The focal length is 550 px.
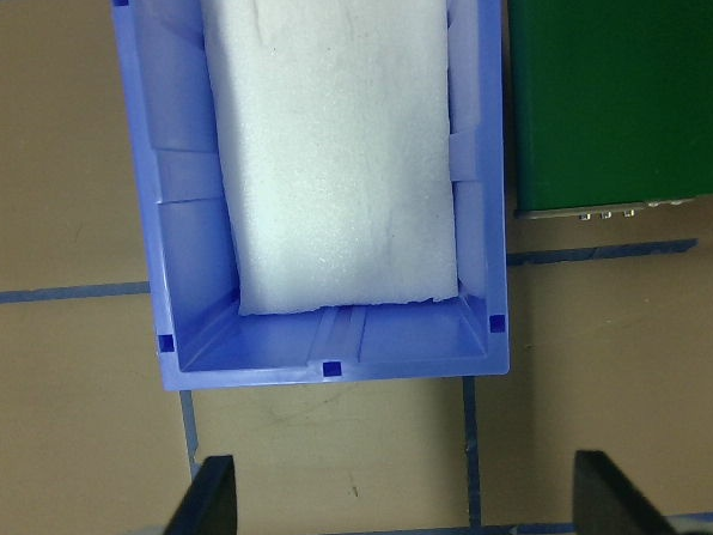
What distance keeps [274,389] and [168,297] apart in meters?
0.18

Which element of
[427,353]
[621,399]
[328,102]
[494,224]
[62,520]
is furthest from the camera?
[62,520]

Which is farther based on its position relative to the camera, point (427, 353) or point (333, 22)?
point (333, 22)

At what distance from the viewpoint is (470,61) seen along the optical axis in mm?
311

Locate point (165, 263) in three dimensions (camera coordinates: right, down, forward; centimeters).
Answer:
(-10.9, -0.2, 31.7)

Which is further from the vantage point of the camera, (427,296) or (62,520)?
(62,520)

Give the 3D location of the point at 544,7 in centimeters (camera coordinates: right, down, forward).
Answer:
(11.7, -16.2, 34.5)

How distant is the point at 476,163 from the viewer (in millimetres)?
301

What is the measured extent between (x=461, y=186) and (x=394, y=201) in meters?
0.06

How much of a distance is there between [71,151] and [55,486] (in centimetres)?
29.5

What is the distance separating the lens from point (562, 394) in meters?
0.46

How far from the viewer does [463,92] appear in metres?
0.35

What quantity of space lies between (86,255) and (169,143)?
0.18 metres

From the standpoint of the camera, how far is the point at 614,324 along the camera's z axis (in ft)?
1.47

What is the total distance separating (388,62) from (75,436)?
0.41 metres

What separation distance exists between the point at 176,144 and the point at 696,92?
0.33 meters

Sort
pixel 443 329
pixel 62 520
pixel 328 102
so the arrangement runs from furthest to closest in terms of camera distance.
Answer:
pixel 62 520, pixel 328 102, pixel 443 329

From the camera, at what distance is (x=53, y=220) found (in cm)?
45.3

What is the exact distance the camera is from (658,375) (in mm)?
453

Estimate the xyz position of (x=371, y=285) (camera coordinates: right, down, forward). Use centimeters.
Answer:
(1.1, 1.4, 41.8)

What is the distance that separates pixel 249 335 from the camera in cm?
38.3

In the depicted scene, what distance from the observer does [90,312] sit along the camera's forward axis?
46.5 cm

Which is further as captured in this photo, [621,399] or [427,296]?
[621,399]
